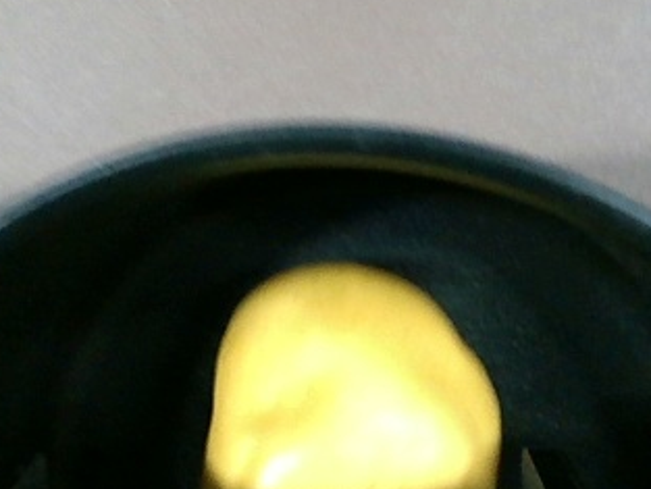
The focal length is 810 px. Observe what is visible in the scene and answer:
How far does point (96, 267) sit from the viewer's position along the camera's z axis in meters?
0.163

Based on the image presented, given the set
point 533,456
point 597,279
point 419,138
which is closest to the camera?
point 419,138

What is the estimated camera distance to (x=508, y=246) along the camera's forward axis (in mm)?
178

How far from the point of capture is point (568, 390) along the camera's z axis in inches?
7.22

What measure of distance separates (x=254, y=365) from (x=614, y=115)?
10.0cm

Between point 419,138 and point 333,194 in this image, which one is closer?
point 419,138

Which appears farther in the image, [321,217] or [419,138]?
[321,217]

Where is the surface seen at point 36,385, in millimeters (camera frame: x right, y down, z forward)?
(-59, 29, 169)

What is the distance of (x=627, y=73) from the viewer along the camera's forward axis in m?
0.179

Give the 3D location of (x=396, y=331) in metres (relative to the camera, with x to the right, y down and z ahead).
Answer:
(0.012, 0.015, 0.142)

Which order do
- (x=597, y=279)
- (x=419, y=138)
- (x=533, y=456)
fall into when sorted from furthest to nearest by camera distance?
(x=597, y=279)
(x=533, y=456)
(x=419, y=138)

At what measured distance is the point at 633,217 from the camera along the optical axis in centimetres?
14.4

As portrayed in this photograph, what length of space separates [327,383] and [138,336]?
2.39 inches

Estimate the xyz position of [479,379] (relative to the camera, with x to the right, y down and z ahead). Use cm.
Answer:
(2.7, 2.4, 14.5)

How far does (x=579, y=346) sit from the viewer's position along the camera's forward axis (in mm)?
180

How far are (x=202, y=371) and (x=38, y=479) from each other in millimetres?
48

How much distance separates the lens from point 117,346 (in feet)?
0.594

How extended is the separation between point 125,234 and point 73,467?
58mm

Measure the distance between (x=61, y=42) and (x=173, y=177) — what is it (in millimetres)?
83

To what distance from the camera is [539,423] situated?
18.6 cm

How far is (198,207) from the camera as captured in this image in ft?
0.575

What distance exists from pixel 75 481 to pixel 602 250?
0.125 m

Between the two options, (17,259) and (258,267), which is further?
(258,267)
